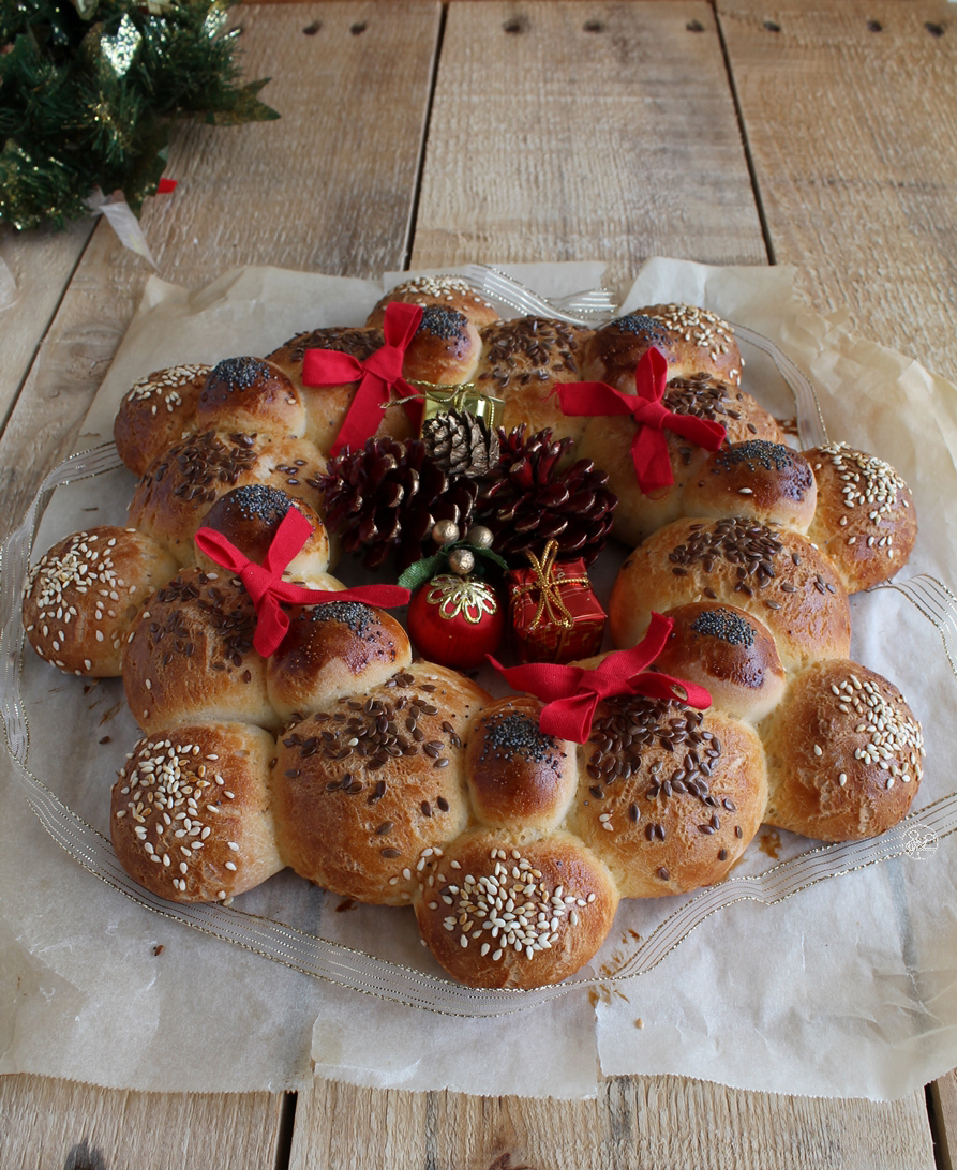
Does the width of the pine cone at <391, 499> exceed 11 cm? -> no
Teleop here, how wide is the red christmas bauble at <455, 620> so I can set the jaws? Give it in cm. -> 3.2
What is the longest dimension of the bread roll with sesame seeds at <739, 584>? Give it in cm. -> 7.9
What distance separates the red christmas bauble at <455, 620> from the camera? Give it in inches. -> 18.9
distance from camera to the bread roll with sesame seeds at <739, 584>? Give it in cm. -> 47.3
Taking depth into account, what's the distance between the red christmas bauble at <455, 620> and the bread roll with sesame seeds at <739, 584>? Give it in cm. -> 9.9
